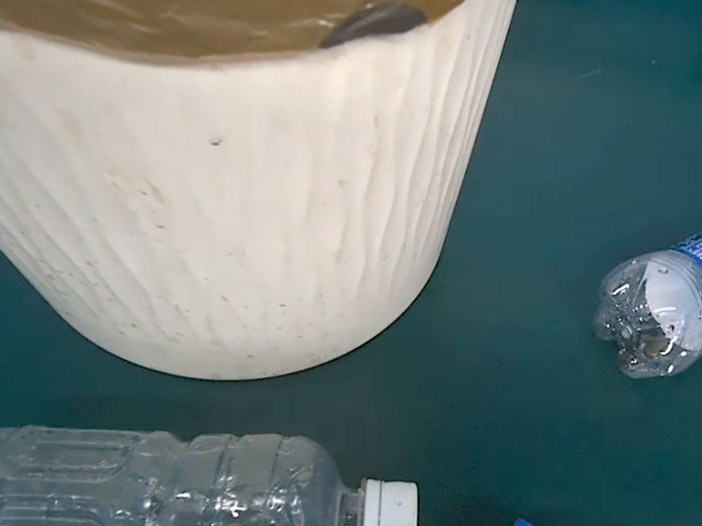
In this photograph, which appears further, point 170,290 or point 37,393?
point 37,393

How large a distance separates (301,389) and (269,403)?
15mm

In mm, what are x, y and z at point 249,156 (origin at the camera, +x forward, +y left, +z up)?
(191, 26, 27)

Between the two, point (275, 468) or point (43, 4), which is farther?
point (275, 468)

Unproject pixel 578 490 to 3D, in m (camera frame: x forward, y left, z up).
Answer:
(0.286, -0.110, -0.105)

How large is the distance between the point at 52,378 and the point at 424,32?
23.6cm

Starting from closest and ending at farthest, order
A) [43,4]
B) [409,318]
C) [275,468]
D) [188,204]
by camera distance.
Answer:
[43,4]
[188,204]
[275,468]
[409,318]

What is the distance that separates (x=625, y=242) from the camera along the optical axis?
0.359m

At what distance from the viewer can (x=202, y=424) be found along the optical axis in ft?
1.023

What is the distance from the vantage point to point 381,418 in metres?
0.309

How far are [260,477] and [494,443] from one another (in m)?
0.116

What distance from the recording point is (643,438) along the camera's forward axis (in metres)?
0.297

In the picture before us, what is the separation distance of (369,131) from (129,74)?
6.3cm

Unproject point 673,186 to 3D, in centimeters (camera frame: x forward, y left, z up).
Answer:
(38.2, -21.6, 4.8)

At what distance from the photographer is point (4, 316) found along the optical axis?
0.343 meters

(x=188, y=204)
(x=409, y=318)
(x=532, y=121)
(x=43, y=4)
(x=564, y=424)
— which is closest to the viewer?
(x=43, y=4)

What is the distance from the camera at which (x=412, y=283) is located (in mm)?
319

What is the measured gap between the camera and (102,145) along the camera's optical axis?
0.188 m

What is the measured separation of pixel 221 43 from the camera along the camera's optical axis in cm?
14.7

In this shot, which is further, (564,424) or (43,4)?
(564,424)

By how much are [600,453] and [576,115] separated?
0.223 metres

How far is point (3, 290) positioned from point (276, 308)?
15.0cm

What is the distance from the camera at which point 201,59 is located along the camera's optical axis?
16.0 centimetres
